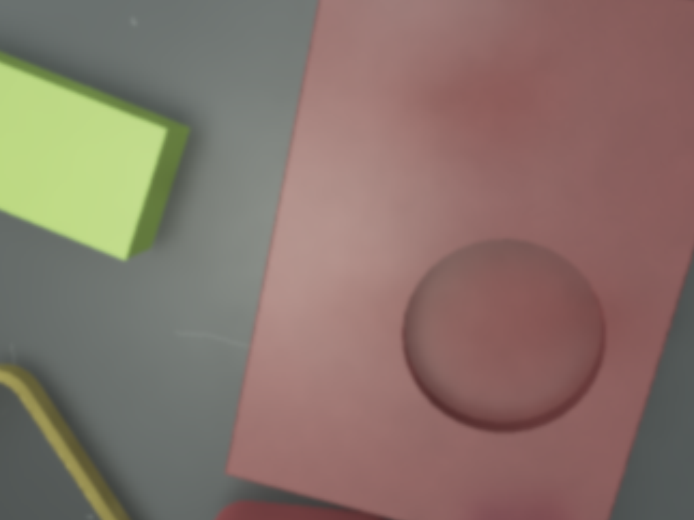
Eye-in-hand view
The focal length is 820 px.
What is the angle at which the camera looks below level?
About 77 degrees

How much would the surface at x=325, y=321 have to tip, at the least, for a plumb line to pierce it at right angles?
About 0 degrees

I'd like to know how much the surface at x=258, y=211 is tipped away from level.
About 0 degrees

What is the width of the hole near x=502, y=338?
About 1.7 inches

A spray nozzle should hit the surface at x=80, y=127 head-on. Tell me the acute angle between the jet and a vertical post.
About 0 degrees

